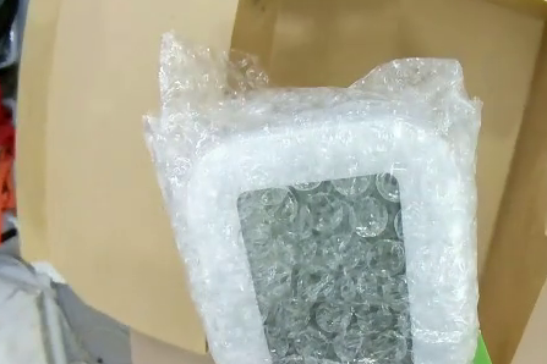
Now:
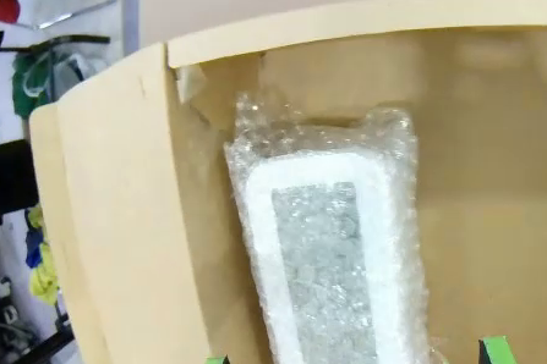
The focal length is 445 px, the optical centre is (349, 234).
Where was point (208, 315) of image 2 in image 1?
hidden
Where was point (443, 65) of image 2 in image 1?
[441, 15]
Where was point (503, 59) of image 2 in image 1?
[487, 24]
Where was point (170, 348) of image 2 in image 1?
[158, 196]
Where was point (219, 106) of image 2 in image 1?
out of view
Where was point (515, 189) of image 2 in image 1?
hidden
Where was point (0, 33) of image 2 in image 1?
out of view
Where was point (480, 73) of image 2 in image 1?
[467, 29]
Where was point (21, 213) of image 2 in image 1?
out of view
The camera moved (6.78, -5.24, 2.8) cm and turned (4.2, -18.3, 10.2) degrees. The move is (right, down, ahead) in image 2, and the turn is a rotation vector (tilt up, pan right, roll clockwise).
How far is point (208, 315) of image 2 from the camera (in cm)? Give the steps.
Same point in image 1: hidden, so can't triangulate
Depth ≈ 20.1 cm
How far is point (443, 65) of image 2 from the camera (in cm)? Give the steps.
Same point in image 1: (441, 15)
Lens distortion: too large to triangulate
Depth ≈ 21.8 cm
